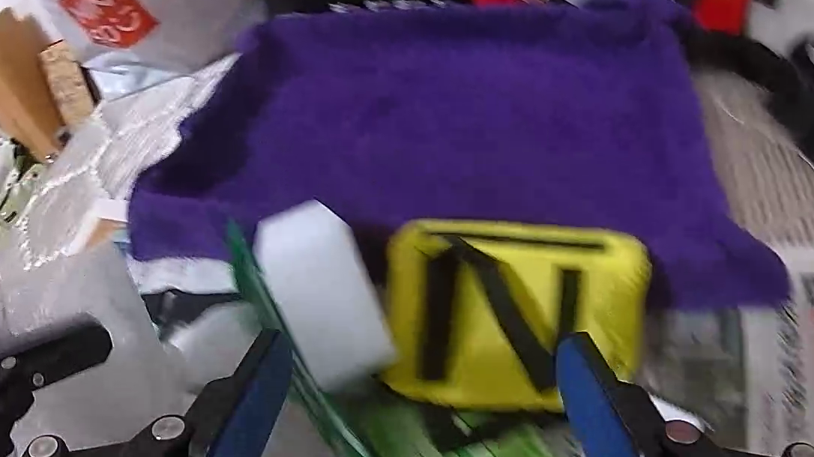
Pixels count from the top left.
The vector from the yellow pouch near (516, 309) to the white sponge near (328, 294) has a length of 7.1 centimetres.
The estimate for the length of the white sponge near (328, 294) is 6.1 centimetres.
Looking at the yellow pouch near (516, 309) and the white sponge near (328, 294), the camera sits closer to the white sponge.
